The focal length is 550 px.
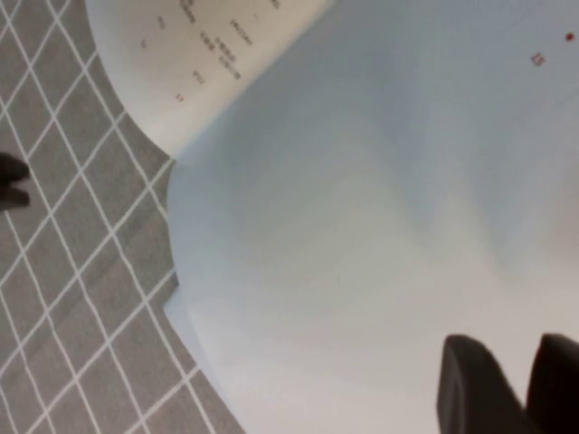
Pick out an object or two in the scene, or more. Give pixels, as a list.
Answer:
- blank page (363, 225)

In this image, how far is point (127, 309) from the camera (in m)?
0.306

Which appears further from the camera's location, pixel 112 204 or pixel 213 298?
pixel 112 204

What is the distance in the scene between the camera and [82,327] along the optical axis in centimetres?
32.8

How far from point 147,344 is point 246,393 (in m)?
0.082

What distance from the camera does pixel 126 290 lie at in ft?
1.008

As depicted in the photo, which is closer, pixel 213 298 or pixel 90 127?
pixel 213 298

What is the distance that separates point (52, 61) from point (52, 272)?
0.135 meters

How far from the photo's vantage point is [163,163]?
0.965ft

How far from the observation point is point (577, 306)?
16.2 cm

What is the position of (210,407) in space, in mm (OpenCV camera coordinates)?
(-38, 87, 269)

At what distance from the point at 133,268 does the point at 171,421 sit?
0.084 meters

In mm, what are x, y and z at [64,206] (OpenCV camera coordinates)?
(-138, -14, 343)

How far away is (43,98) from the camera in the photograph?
0.361 meters

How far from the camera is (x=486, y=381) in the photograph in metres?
0.095

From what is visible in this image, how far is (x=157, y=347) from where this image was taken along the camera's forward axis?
11.46 inches

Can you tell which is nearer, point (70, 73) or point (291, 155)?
point (291, 155)

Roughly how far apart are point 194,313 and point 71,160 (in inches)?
5.90
